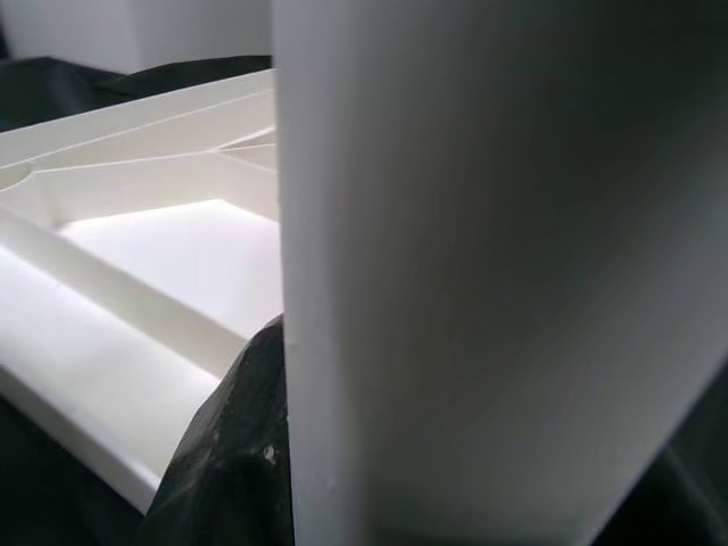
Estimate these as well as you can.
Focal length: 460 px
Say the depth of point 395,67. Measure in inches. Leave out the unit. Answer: 1.8
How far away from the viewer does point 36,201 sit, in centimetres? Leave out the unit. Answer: 22.5
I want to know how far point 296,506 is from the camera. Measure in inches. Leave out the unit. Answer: 2.5
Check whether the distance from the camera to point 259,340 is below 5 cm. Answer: No
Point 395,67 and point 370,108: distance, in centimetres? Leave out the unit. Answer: 0.5
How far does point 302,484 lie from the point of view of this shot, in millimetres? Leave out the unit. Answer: 63
